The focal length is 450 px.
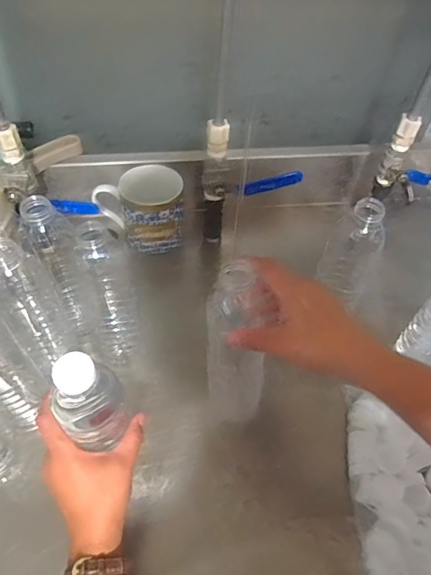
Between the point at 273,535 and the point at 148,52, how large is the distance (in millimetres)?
701

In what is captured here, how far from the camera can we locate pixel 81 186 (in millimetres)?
666

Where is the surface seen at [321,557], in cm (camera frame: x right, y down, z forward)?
(10.6, 27.2, 45.1)

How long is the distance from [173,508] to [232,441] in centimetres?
9.5

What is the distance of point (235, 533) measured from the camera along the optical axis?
1.515 feet

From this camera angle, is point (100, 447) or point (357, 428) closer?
point (100, 447)

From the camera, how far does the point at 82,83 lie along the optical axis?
71.3cm

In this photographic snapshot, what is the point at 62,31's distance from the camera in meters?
0.688

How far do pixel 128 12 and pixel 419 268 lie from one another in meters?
0.632

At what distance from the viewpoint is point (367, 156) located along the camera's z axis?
695mm

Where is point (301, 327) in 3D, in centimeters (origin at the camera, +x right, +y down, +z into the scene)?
(7.2, 3.3, 37.2)

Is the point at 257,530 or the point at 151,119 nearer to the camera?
the point at 257,530

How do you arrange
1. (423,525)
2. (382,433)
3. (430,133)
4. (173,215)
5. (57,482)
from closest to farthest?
(57,482), (423,525), (382,433), (173,215), (430,133)

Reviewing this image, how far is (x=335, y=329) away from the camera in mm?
374

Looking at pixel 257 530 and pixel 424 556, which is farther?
pixel 257 530

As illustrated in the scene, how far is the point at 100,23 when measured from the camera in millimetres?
695

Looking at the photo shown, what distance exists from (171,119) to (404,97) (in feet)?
1.213

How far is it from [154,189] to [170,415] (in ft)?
1.007

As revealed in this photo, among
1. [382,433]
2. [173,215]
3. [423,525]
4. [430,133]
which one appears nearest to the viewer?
[423,525]

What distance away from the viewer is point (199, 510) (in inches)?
18.67

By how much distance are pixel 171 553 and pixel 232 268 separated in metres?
0.292

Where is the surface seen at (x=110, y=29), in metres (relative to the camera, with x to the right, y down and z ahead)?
(-0.164, -0.404, 0.700)

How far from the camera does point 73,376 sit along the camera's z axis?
1.119ft
